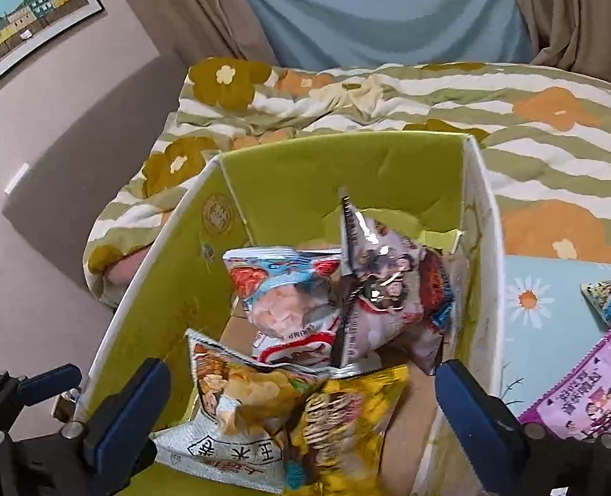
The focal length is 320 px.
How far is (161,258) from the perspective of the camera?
25.8 cm

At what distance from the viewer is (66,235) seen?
91.0cm

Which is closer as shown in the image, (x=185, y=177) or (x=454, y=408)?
(x=454, y=408)

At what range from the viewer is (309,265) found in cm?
25.4

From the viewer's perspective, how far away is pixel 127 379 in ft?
0.702

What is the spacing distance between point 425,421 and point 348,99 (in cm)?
92.2

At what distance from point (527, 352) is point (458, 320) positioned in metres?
0.077

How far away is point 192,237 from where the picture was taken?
29.1cm

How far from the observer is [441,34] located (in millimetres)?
1085

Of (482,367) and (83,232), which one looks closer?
(482,367)

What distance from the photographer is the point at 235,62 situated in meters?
0.991

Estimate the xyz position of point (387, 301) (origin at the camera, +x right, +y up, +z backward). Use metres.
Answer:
(0.053, -0.034, -0.199)

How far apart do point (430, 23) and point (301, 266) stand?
1.415 metres

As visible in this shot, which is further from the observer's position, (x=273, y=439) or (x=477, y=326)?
(x=273, y=439)

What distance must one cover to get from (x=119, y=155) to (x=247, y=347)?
1.109 metres

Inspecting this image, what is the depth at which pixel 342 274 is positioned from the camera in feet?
0.737

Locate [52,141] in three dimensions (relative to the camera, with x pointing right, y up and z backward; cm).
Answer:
(-95.2, 43.2, -86.3)
